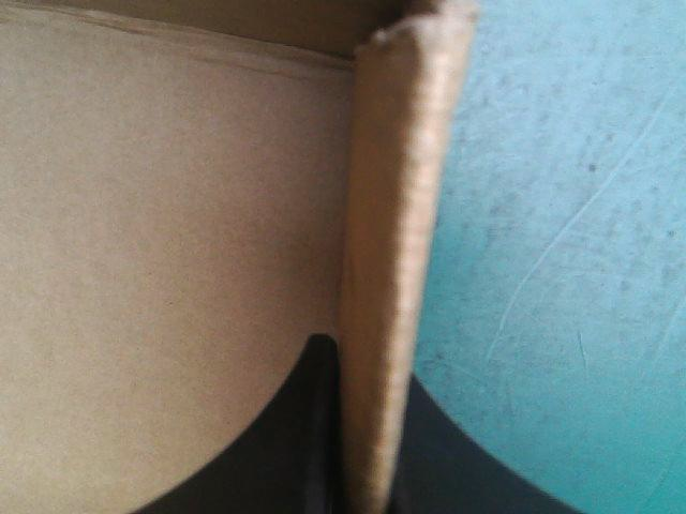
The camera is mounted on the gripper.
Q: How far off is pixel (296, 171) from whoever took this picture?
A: 155 mm
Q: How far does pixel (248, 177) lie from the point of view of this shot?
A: 156 mm
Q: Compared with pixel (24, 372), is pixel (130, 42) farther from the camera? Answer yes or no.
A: No
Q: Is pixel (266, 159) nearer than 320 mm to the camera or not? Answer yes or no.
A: Yes
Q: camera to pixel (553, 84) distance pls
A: 150 mm
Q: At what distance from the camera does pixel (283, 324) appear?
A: 166 mm
